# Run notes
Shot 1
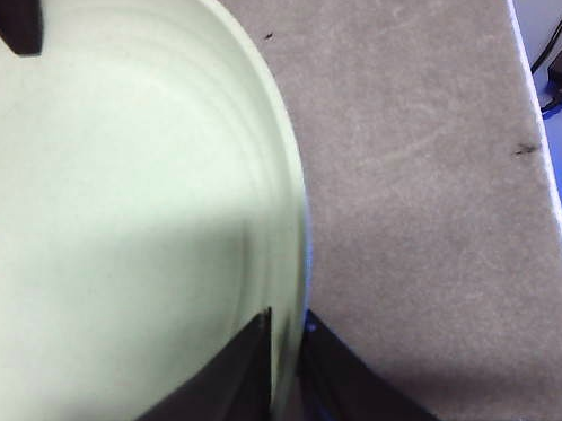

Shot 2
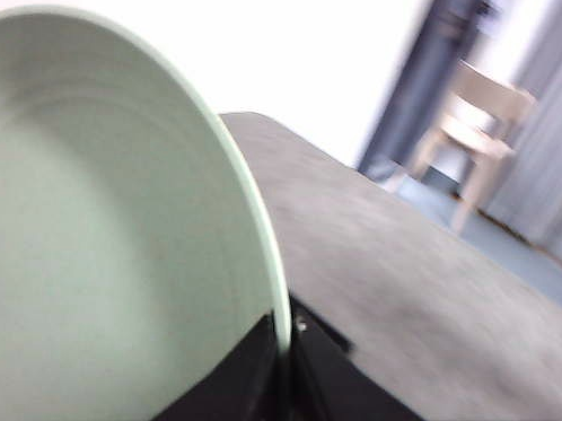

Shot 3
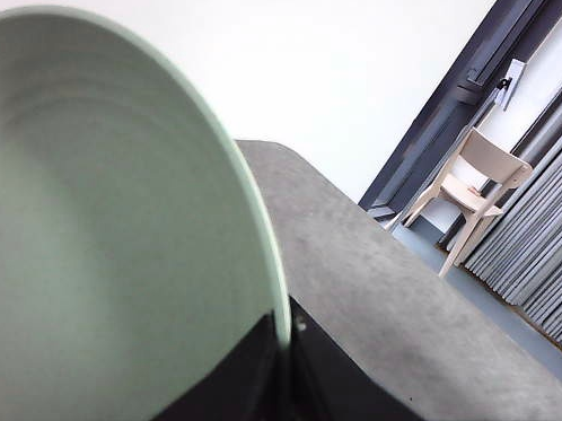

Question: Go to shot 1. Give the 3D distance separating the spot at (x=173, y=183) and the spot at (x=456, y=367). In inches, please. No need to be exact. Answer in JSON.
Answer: {"result_in": 6}

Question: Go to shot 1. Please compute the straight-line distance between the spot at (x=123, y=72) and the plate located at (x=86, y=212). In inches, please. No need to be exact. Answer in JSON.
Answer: {"result_in": 2}

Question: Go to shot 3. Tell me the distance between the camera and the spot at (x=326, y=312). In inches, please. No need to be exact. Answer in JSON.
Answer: {"result_in": 26}

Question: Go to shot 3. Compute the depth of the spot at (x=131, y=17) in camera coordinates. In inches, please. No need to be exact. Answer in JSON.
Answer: {"result_in": 27}

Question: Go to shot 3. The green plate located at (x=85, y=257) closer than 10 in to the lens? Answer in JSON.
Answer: {"result": true}

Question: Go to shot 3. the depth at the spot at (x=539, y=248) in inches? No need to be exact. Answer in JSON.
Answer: {"result_in": 124}

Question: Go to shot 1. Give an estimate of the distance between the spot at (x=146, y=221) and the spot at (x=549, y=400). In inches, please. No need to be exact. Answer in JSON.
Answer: {"result_in": 7}

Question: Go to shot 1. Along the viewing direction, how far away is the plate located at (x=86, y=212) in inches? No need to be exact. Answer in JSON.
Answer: {"result_in": 7}

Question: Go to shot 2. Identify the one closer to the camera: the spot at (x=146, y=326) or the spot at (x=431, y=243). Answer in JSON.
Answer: {"result": "spot at (x=146, y=326)"}

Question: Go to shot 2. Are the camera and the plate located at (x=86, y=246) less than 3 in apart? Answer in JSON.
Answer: {"result": false}

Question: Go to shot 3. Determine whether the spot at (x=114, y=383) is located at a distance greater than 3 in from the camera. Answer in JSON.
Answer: {"result": true}

